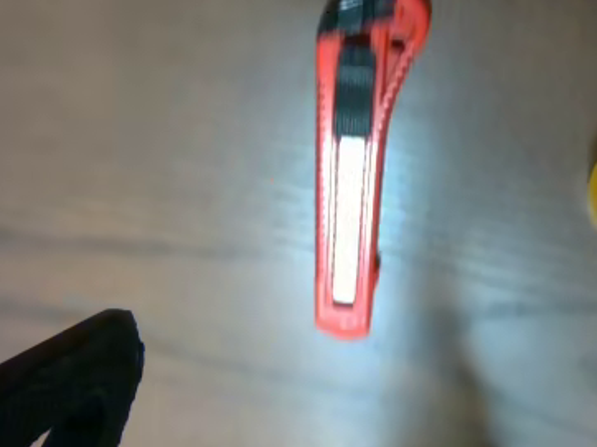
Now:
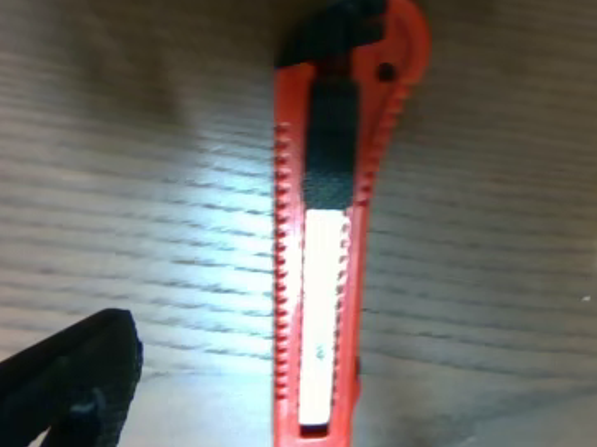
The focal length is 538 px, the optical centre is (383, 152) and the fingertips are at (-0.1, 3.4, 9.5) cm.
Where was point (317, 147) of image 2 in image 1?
[343, 100]
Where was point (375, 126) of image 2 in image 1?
[386, 85]
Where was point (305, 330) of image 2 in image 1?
[338, 231]
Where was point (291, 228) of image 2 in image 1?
[326, 156]
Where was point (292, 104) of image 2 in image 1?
[326, 68]
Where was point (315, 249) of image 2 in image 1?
[344, 172]
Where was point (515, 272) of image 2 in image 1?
[505, 204]
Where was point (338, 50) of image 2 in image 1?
[359, 28]
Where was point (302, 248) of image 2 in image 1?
[335, 170]
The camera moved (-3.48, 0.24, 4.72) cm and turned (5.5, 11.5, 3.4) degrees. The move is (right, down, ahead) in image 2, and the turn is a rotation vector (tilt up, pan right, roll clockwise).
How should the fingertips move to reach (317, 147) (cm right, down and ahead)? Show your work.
Same point in image 1: (343, 100)
Lens distortion: small
With the camera's turn undone = (343, 100) rotated by (-5.5, -11.5, -3.4) degrees = (230, 157)
Parallax in x = 230 − 317 = -87 px
Pixels from centre = 230 − 383 = -153 px
Depth = (focal length × move right − pixels from centre × move ahead) ÷ parallax = (538 × (-3.48) − (-153) × 4.72) ÷ (-87) = (-1872.24 − (-722.16)) ÷ (-87) = -1150.08 ÷ (-87) = 13.2 cm
Right of the camera = (x − centre x) × depth ÷ focal length = (317 − 383) × 13.2 ÷ 538 = -1.6 cm
Down from the camera = (y − centre y) × depth ÷ focal length = (147 − 152) × 13.2 ÷ 538 = -0.1 cm
From the fingertips = (right, down, depth) − fingertips = (-1.6, -0.1, 13.2) − (-0.1, 3.4, 9.5) = (-1.5, -3.5, 3.7) cm
Between the fingers? no
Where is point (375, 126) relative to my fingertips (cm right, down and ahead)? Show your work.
Same point in image 1: (386, 85)
Lens distortion: small
With the camera's turn undone = (386, 85) rotated by (-5.5, -11.5, -3.4) degrees = (274, 140)
Parallax in x = 274 − 375 = -101 px
Pixels from centre = 274 − 383 = -109 px
Depth = (focal length × move right − pixels from centre × move ahead) ÷ parallax = (538 × (-3.48) − (-109) × 4.72) ÷ (-101) = (-1872.24 − (-514.48)) ÷ (-101) = -1357.76 ÷ (-101) = 13.4 cm
Right of the camera = (x − centre x) × depth ÷ focal length = (375 − 383) × 13.4 ÷ 538 = -0.2 cm
Down from the camera = (y − centre y) × depth ÷ focal length = (126 − 152) × 13.4 ÷ 538 = -0.6 cm
From the fingertips = (right, down, depth) − fingertips = (-0.2, -0.6, 13.4) − (-0.1, 3.4, 9.5) = (-0.1, -4.0, 3.9) cm
Between the fingers? no
